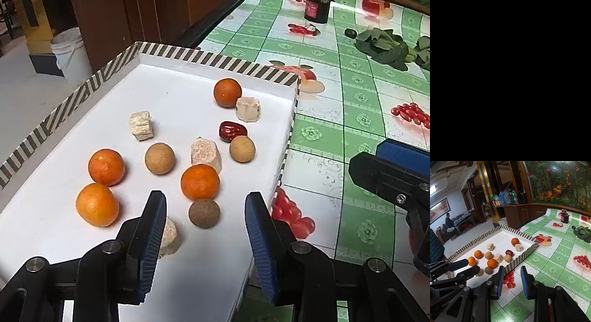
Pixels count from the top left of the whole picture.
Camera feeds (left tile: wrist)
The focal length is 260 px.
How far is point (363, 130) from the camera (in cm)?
26.8
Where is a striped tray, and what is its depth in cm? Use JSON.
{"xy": [49, 125], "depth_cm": 22.8}
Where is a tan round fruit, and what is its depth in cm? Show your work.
Position in the image: (159, 158)
Edge pixels: (153, 144), (167, 173)
Span in pixels = sqrt((167 - 153)**2 + (173 - 144)**2) = 32 px
True span ~ 2.8 cm
Depth = focal length * true span / span in pixels = 260 * 2.8 / 32 = 22.8 cm
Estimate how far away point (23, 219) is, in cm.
18.5
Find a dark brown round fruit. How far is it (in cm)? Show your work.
Position in the image: (204, 211)
Edge pixels: (188, 214), (220, 214)
Span in pixels = 220 - 188 = 32 px
True span ~ 2.4 cm
Depth = focal length * true span / span in pixels = 260 * 2.4 / 32 = 19.5 cm
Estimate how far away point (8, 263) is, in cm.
15.5
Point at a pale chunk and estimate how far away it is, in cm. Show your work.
Position in the image: (247, 109)
Edge pixels: (235, 107), (260, 111)
Span in pixels = sqrt((260 - 235)**2 + (111 - 107)**2) = 25 px
True span ~ 2.7 cm
Depth = focal length * true span / span in pixels = 260 * 2.7 / 25 = 28.1 cm
